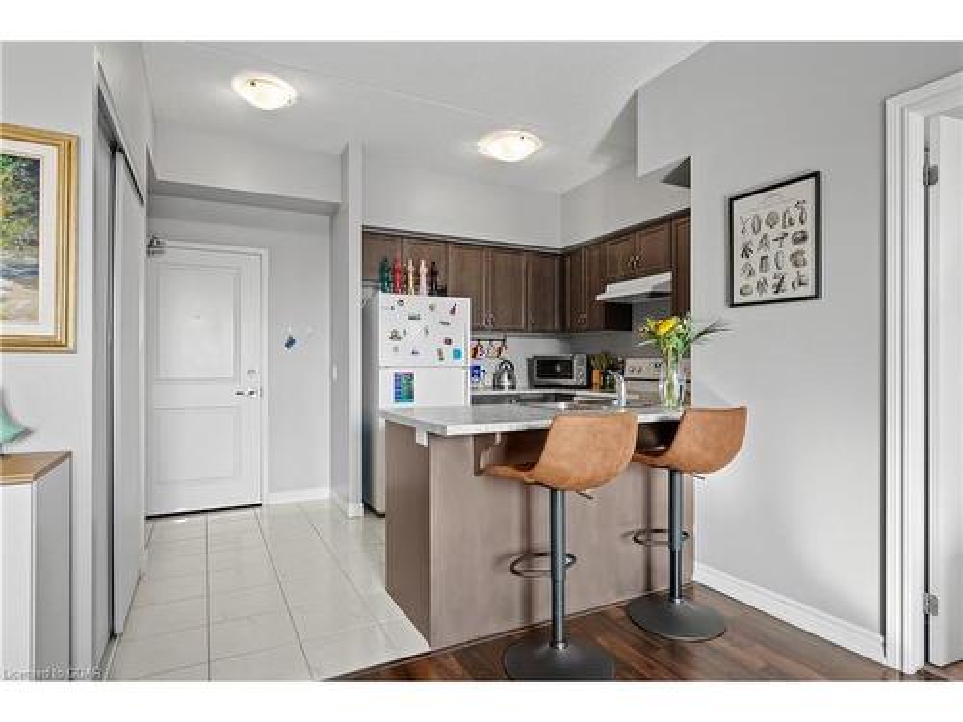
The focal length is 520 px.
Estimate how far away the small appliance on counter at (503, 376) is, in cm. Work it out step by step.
Edge pixels: (504, 358), (504, 390)
True span ≈ 31.4 cm
Apparent span = 390 - 358 = 32 px
Depth = focal length * true span / apparent span = 520 * 31.4 / 32 = 510.2 cm
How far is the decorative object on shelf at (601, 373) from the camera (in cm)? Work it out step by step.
Edge pixels: (603, 352), (603, 389)
True span ≈ 34.7 cm
Apparent span = 389 - 352 = 37 px
Depth = focal length * true span / apparent span = 520 * 34.7 / 37 = 487.7 cm
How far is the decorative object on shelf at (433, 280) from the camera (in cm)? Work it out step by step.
Edge pixels: (433, 261), (433, 295)
True span ≈ 29.3 cm
Apparent span = 295 - 261 = 34 px
Depth = focal length * true span / apparent span = 520 * 29.3 / 34 = 448.1 cm
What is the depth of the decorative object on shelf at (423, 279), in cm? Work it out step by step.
Edge pixels: (423, 258), (423, 295)
True span ≈ 29.9 cm
Apparent span = 295 - 258 = 37 px
Depth = focal length * true span / apparent span = 520 * 29.9 / 37 = 420.2 cm
